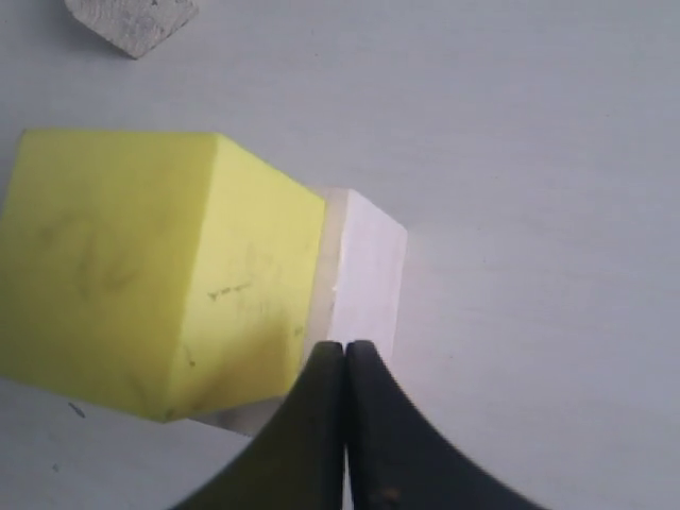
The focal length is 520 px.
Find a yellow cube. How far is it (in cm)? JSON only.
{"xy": [159, 252], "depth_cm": 11.4}
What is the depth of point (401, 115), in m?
0.250
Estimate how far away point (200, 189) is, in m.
0.114
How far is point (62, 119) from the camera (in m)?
0.334
